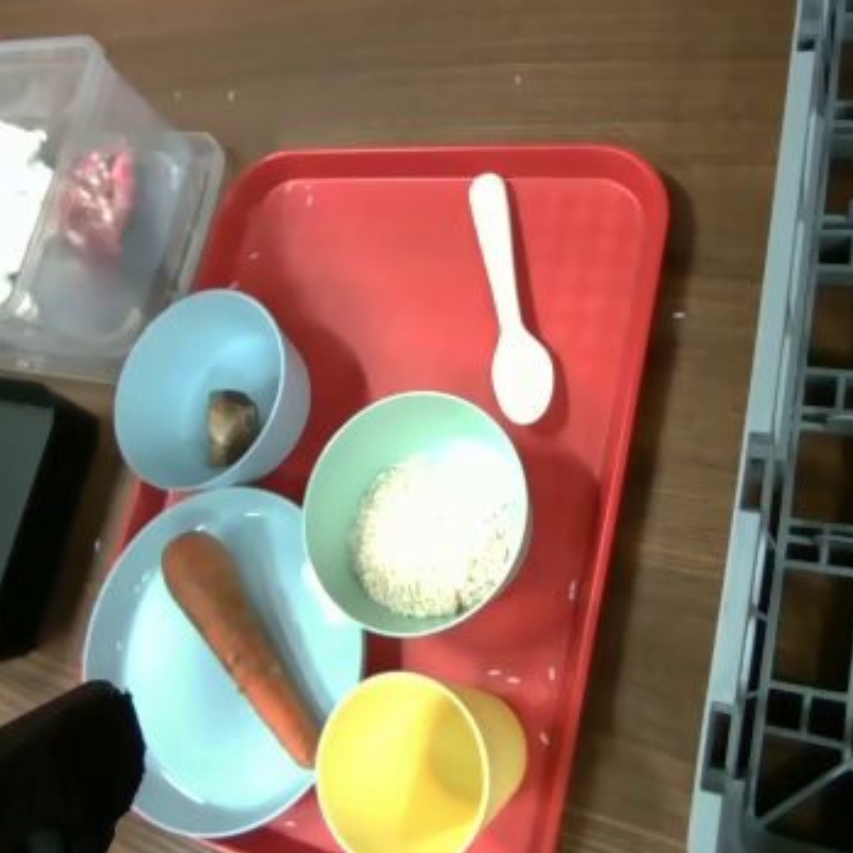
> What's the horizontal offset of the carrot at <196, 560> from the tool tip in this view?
left 0.169 metres
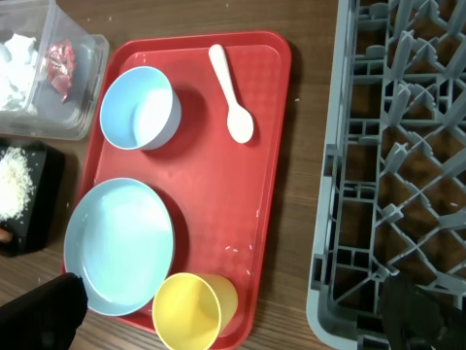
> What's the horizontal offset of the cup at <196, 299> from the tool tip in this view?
left 0.041 metres
